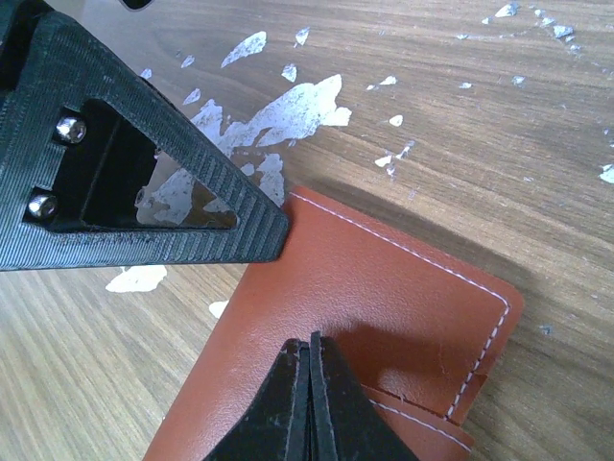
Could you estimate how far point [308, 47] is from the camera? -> Looks like 16.4 cm.
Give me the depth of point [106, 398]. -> It's 15.3 cm away.
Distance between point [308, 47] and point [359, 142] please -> Looks like 5.8 cm.
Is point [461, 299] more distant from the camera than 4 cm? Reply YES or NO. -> YES.
